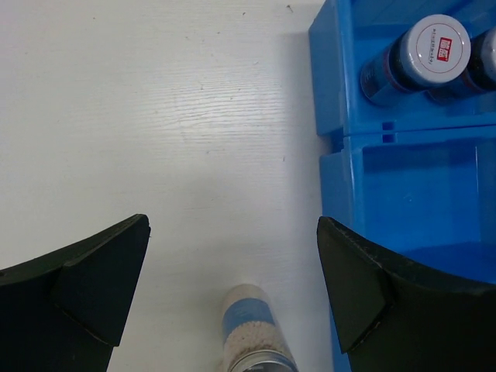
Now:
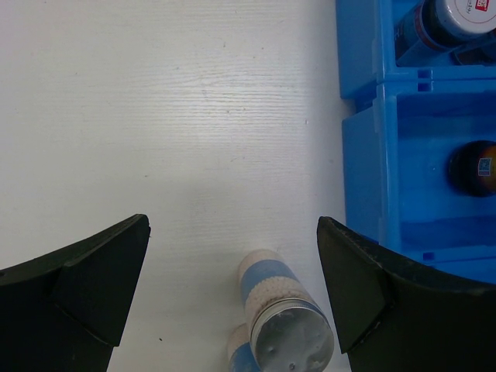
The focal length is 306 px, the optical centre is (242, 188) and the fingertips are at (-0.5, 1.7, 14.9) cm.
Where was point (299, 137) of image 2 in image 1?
[277, 174]
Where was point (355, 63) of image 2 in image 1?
[327, 107]
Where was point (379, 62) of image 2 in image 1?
[345, 114]
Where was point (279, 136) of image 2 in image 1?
[258, 173]
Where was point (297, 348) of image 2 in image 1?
out of view
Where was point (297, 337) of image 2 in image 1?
out of view
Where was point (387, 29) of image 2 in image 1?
[351, 84]
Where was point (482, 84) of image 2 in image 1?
[444, 134]
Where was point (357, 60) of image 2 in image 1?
[328, 105]
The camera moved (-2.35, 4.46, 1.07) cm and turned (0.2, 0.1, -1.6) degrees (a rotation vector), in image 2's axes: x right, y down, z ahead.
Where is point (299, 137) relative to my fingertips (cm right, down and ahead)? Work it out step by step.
In image 1: (277, 174)
Lens distortion: small
Without the rotation = (277, 174) rotated by (-0.2, -0.1, 1.6) degrees = (277, 176)
Disparity in y = 176 - 137 = 39 px
Pixels from centre = 176 - 188 = -12 px
Depth = (focal length * move down - pixels from centre * move ahead) / disparity = (306 * 4.46 - (-12) * 1.07) / 39 = (1364.76 - (-12.84)) / 39 = 1377.6 / 39 = 35.3 cm
Right of the camera = (x - centre x) * depth / focal length = (299 - 242) * 35.3 / 306 = 6.6 cm
Down from the camera = (y - centre y) * depth / focal length = (137 - 188) * 35.3 / 306 = -5.9 cm
Offset = (right, down, depth) - fingertips = (6.6, -5.9, 35.3) - (-0.5, 1.7, 14.9) = (7.1, -7.6, 20.4) cm
Is that point where the fingertips would close? no
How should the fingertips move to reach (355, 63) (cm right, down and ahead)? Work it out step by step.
In image 1: (327, 107)
Lens distortion: small
Without the rotation = (327, 107) rotated by (-0.2, -0.1, 1.6) degrees = (329, 111)
Disparity in y = 111 - 63 = 48 px
Pixels from centre = 111 - 188 = -77 px
Depth = (focal length * move down - pixels from centre * move ahead) / disparity = (306 * 4.46 - (-77) * 1.07) / 48 = (1364.76 - (-82.39)) / 48 = 1447.15 / 48 = 30.1 cm
Right of the camera ~ 11.2 cm
Down from the camera ~ -12.4 cm
Offset = (right, down, depth) - fingertips = (11.2, -12.4, 30.1) - (-0.5, 1.7, 14.9) = (11.7, -14.1, 15.2) cm
Is that point where the fingertips would close? no
